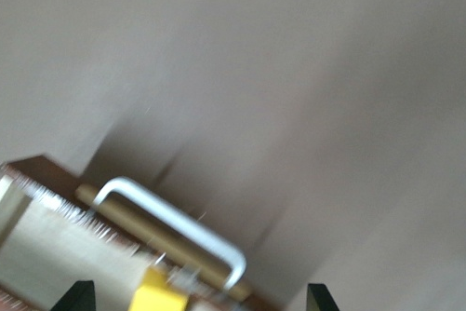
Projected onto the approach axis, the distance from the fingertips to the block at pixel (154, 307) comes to 188 mm.
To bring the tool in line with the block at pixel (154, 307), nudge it left.
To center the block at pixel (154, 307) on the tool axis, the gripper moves 62 mm to the left and 110 mm down.
